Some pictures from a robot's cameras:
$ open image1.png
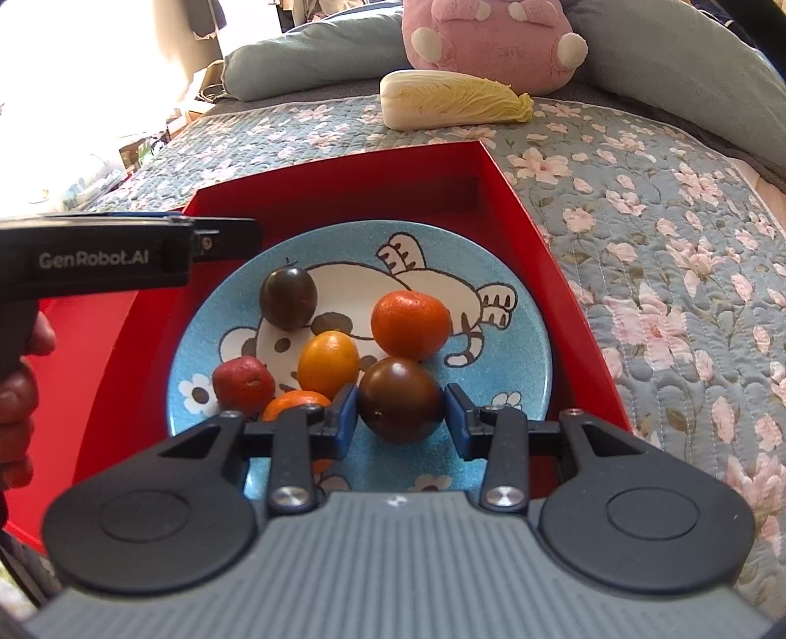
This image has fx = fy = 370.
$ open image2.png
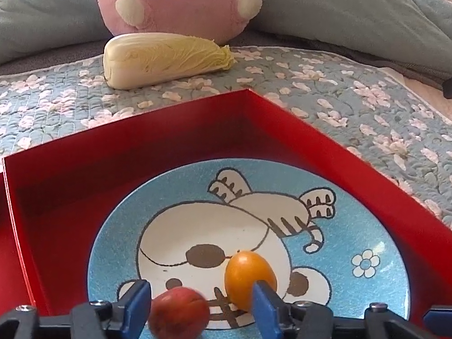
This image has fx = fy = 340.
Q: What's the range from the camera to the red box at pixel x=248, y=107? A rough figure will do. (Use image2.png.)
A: Somewhere near 12 in.
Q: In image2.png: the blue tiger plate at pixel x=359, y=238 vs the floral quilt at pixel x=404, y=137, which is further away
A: the floral quilt
